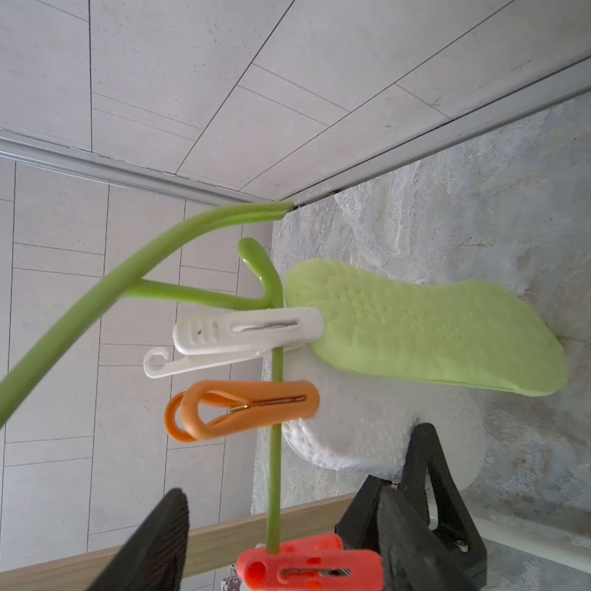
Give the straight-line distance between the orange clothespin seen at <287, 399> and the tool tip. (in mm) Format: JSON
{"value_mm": 49}
